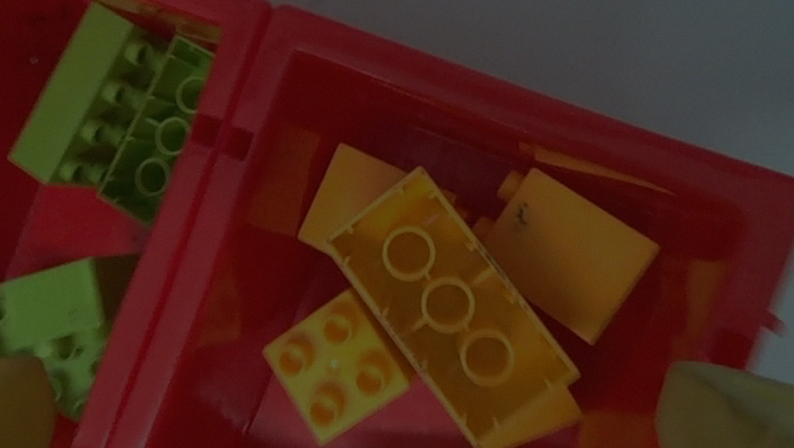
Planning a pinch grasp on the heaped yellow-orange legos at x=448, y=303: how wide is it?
Best guess: 3.1cm.

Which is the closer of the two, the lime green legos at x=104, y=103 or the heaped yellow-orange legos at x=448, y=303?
The heaped yellow-orange legos, by the look of it.

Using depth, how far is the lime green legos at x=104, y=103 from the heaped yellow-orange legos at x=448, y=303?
It comes to 13.9cm.

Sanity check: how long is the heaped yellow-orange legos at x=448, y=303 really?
close to 6.4cm

